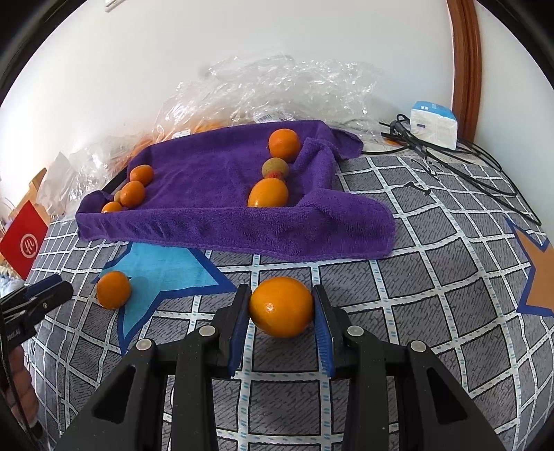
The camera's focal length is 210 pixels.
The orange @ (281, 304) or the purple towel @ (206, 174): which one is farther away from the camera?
the purple towel
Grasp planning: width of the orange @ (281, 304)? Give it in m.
0.032 meters
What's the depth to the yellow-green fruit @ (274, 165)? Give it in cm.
20.7 centimeters
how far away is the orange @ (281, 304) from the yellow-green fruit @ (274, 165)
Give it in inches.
6.0 inches
